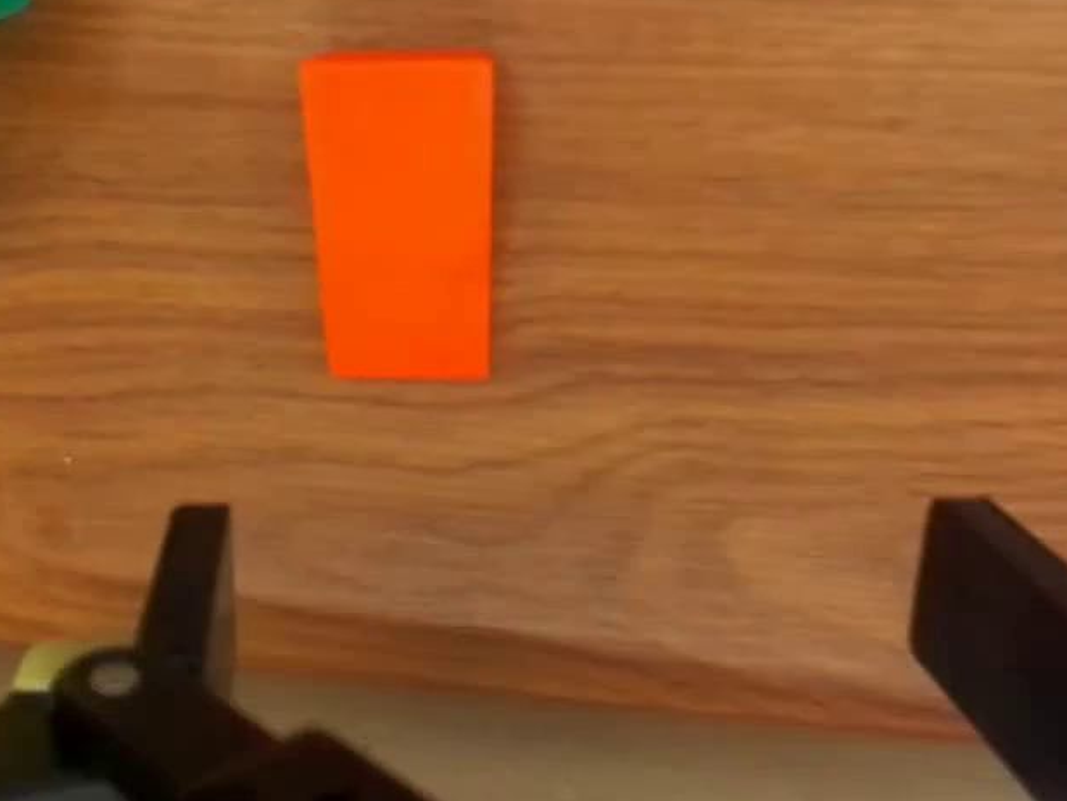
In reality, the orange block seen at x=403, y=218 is 31 mm wide.
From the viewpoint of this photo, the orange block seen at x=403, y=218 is 213 mm away.
